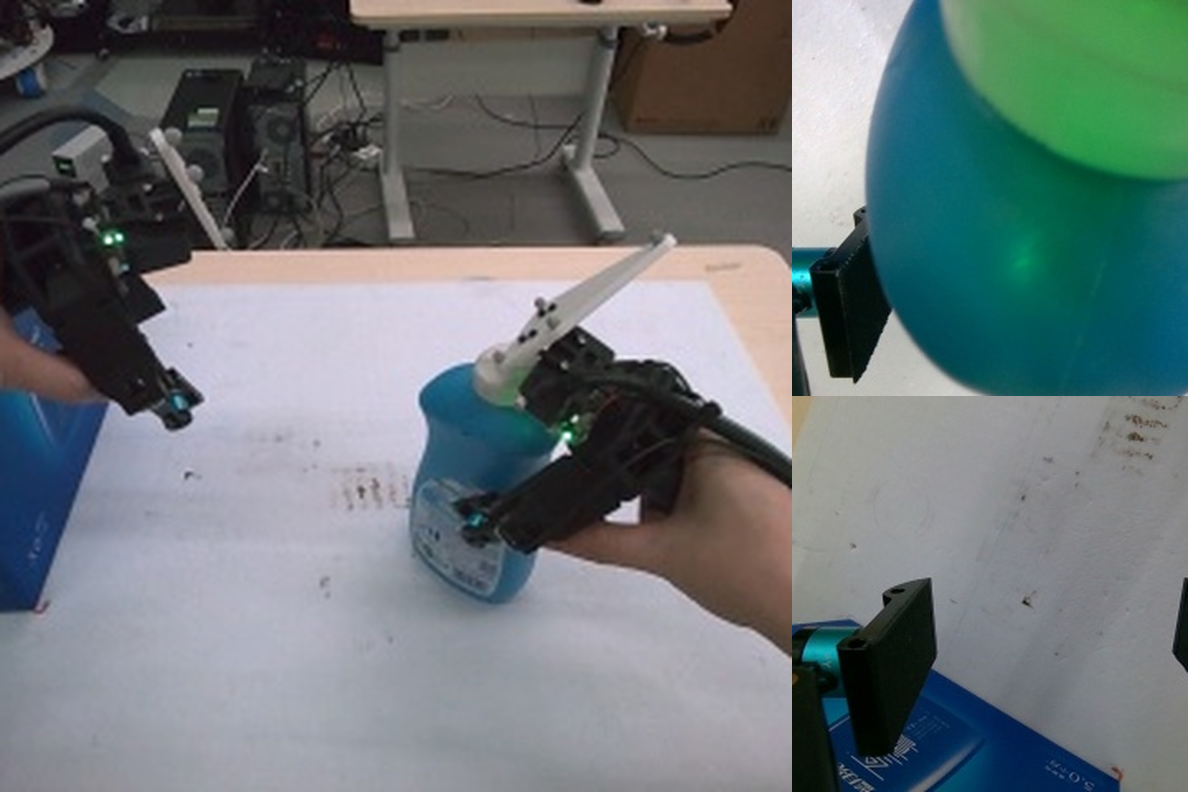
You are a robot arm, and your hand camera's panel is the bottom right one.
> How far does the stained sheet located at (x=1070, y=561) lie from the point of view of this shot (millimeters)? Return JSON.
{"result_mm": 248}
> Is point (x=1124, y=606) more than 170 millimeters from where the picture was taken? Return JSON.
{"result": true}
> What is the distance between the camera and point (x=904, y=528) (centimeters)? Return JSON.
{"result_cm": 29.0}
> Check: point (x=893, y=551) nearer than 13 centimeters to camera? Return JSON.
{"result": false}
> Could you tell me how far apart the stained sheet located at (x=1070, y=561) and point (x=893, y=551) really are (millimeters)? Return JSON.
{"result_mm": 141}
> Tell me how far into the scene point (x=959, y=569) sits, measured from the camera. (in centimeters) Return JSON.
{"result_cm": 27.5}
